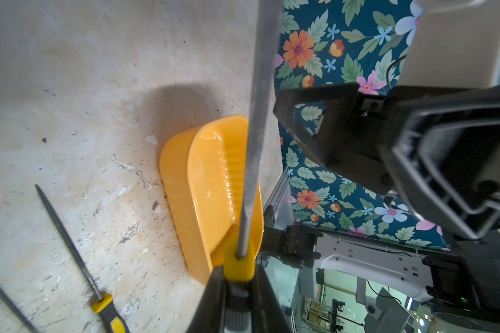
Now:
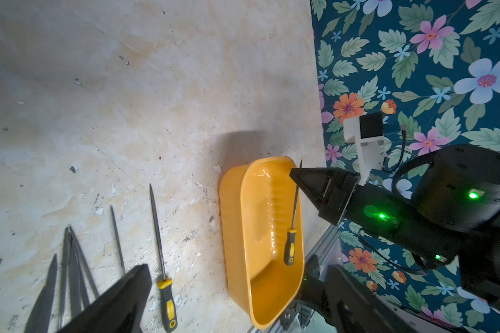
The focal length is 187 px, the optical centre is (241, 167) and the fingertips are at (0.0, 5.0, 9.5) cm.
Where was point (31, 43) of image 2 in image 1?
out of view
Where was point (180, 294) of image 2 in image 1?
[128, 302]
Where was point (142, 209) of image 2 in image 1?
[33, 225]
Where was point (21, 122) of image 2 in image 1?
out of view
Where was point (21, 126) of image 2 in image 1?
out of view
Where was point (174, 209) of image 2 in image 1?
[95, 209]
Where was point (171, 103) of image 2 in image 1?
[41, 40]
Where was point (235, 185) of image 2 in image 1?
[180, 156]
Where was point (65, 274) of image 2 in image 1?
out of view
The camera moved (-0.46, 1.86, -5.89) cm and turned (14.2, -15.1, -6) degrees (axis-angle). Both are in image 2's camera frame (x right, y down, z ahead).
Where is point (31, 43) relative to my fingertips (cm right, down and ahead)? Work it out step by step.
Same point in image 1: out of view, so can't triangulate
Depth ≈ 16.7 cm
Right of the camera ≈ -18.9 cm
Down from the camera ≈ -10.5 cm
Offset = (right, down, depth) - fingertips = (-18.9, -10.5, 16.7) - (0.0, 5.0, 9.5) = (-18.9, -15.5, 7.2) cm
Between the fingers? no
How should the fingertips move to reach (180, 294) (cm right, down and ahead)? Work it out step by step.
Same point in image 1: (128, 302)
Lens distortion: small
With the camera's turn undone = (128, 302) rotated by (-14.2, 15.1, 6) degrees = (154, 349)
Shift in y = 349 - 294 = 55 px
Pixels from centre = 349 - 167 = 182 px
Depth = (focal length * move down - pixels from centre * move ahead) / shift = (187 * 1.86 - 182 * (-5.89)) / 55 = (347.82 - (-1071.98)) / 55 = 1419.8 / 55 = 25.8 cm
Right of the camera ≈ -8.5 cm
Down from the camera ≈ 16.4 cm
Offset = (right, down, depth) - fingertips = (-8.5, 16.4, 25.8) - (0.0, 5.0, 9.5) = (-8.5, 11.4, 16.3) cm
Between the fingers? no
